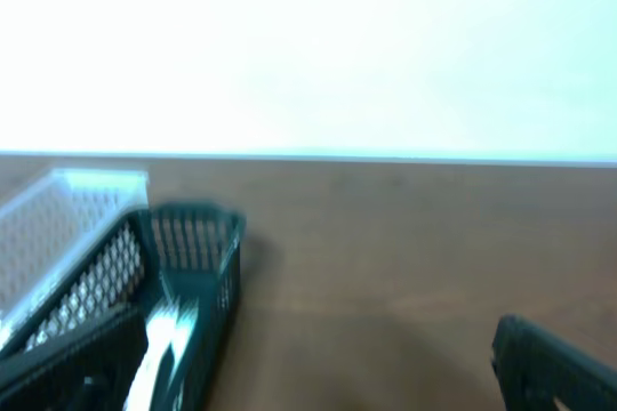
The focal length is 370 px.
Input: Which sits nearest the claw tips: the black basket @ <163, 255> or the white basket @ <21, 249>?
Output: The black basket.
